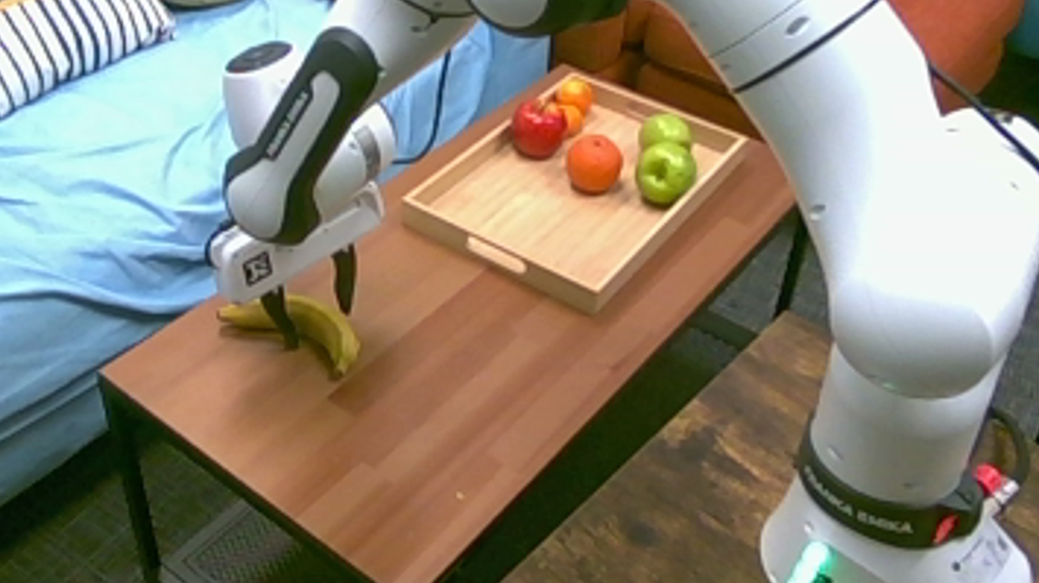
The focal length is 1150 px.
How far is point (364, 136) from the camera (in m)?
1.066
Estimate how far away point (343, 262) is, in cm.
127.1
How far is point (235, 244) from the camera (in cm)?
116.2
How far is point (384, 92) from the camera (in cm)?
93.1
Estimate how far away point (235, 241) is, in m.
1.165
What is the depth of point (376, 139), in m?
1.076
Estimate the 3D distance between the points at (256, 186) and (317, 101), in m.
0.117
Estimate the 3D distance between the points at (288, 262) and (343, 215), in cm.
7.9
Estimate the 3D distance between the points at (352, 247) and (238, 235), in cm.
14.8
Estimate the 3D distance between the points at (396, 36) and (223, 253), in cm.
37.1
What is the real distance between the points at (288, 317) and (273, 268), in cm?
7.6
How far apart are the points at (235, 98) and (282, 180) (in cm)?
14.1
